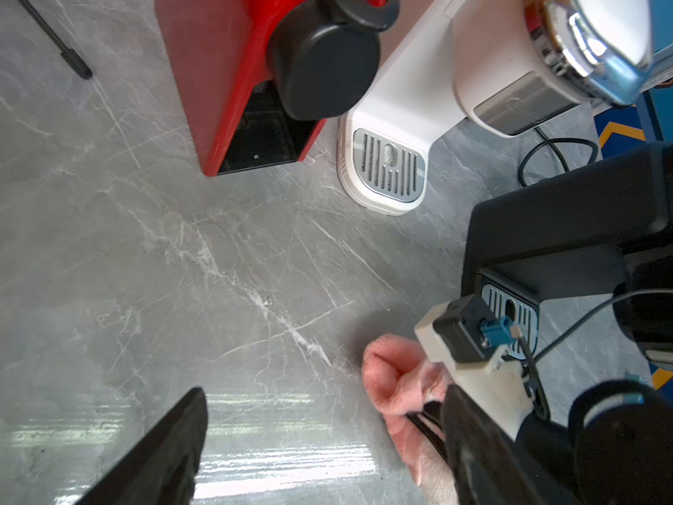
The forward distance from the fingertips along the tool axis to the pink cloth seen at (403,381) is 110 millimetres.
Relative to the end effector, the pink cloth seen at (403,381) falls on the right.
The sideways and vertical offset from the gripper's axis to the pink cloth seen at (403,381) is 65 millimetres to the right and 131 millimetres down.
